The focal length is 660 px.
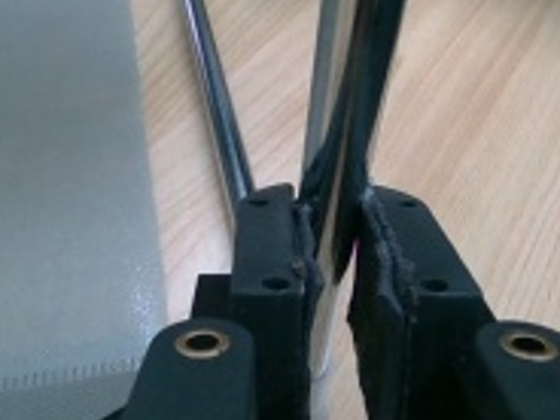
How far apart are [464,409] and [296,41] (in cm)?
21.4

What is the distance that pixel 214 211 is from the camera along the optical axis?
0.660ft

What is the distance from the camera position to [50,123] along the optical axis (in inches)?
8.88

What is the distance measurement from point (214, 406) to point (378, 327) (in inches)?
1.19

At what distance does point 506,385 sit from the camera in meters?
0.066

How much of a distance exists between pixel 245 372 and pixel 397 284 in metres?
0.026

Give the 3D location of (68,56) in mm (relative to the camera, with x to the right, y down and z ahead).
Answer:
(-82, -60, 254)

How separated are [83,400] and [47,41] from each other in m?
0.160

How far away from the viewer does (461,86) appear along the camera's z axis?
0.254m

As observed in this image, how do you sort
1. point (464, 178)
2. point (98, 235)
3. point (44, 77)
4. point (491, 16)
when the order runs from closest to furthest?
point (98, 235) → point (464, 178) → point (44, 77) → point (491, 16)

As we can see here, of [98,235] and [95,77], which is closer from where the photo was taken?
[98,235]

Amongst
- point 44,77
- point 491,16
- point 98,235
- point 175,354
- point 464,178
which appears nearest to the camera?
point 175,354

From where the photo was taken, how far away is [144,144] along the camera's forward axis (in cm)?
22.1

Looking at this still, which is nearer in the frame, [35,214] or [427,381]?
[427,381]

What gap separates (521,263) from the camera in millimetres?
193

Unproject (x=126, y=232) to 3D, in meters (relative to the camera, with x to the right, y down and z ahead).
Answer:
(-0.045, 0.007, 0.193)

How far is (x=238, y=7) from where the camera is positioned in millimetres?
286

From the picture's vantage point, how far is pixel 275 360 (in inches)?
3.11

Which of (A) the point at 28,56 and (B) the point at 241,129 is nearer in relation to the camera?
(B) the point at 241,129

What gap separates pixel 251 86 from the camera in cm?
24.7

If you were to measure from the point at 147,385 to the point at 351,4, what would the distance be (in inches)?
1.91

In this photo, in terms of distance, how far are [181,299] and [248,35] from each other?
0.135 metres

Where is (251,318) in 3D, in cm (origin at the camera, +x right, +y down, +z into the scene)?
(-0.4, 1.3, 7.9)
